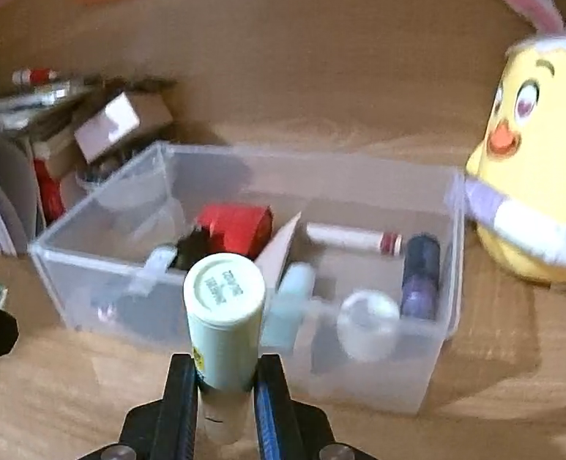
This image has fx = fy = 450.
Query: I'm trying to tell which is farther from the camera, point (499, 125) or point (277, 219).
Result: point (277, 219)
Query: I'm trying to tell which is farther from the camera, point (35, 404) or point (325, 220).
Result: point (325, 220)
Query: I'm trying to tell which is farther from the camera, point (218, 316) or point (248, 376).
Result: point (248, 376)
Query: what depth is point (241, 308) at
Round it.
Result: 9 centimeters
